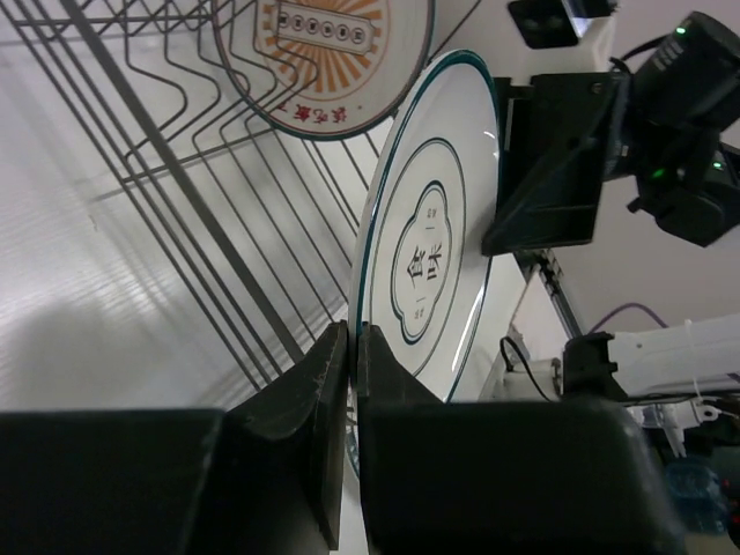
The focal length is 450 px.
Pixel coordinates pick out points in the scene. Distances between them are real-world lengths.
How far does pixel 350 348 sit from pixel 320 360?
0.086ft

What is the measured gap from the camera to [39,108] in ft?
0.96

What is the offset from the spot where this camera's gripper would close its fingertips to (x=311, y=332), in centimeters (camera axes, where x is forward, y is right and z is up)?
(26.4, -5.0, -3.1)

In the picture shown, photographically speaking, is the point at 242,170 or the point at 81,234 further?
the point at 242,170

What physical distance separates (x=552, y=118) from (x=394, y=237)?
17.4 cm

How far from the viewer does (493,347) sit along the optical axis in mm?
690

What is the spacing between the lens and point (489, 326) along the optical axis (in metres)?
0.70

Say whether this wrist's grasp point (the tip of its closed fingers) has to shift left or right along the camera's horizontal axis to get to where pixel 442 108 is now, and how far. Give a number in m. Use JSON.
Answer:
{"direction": "right", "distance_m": 0.033}

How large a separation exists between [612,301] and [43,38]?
1090 mm

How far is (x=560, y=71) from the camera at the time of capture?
290 mm

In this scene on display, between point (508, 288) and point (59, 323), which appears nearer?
point (59, 323)

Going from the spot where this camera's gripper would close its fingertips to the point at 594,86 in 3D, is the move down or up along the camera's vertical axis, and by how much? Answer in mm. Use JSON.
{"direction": "up", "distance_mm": 130}

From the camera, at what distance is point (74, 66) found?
314 mm

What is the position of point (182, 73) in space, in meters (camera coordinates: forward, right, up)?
(0.378, -0.162, 0.172)

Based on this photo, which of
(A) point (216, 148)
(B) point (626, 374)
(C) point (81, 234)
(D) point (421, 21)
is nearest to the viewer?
(C) point (81, 234)

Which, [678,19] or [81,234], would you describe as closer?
[81,234]

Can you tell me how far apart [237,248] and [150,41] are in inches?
7.10

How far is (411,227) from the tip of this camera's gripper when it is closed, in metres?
0.06

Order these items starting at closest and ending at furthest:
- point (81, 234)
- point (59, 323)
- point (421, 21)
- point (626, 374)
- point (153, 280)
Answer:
point (59, 323) < point (81, 234) < point (153, 280) < point (421, 21) < point (626, 374)

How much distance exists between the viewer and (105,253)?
0.984ft

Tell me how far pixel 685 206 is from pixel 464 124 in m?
0.24

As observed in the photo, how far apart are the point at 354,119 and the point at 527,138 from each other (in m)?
0.16

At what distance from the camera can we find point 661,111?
0.31 metres

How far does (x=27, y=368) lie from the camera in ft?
0.82

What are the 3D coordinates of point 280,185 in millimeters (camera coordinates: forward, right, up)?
(429, -89, 88)

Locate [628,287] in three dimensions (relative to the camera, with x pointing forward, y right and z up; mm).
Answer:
(1012, 571, -21)

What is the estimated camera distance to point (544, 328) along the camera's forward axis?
859 mm
